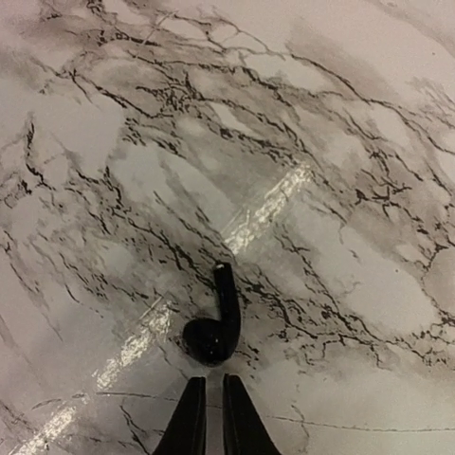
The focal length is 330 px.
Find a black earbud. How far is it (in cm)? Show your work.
Location: (210, 338)
Edges: (199, 360), (235, 285)
Apparent size = √((235 − 199)² + (360 − 285)²) = 83 px
Real size ≈ 2.8 cm
Distance = focal length × real size / apparent size = 330 × 2.8 / 83 = 11.1 cm
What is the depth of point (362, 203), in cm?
11.1
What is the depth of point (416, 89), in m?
0.119
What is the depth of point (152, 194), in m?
0.110
